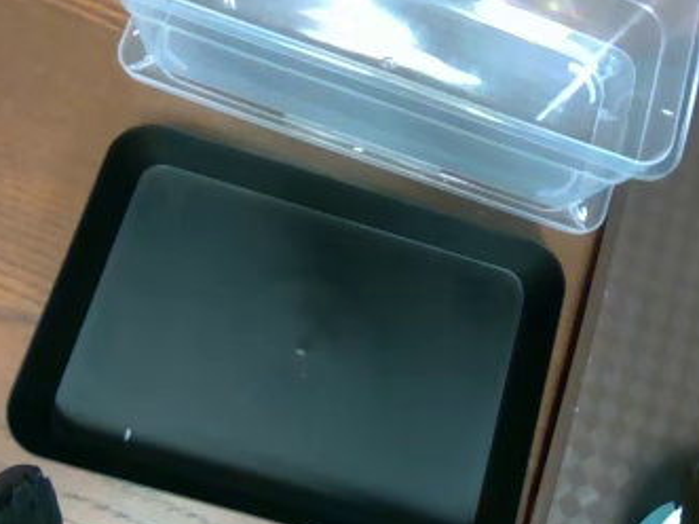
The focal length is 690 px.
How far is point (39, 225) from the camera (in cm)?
40.0
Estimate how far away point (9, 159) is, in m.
0.407
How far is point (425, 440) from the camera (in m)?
0.398
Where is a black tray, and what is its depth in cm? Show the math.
Position in the image: (290, 353)
Edge pixels: (58, 279), (537, 412)
Span in the image = √((537 − 58)² + (412 − 279)²) = 497 px
True span ≈ 28.2 cm
Distance from the camera = focal length × true span / span in the image = 690 × 28.2 / 497 = 39.2 cm
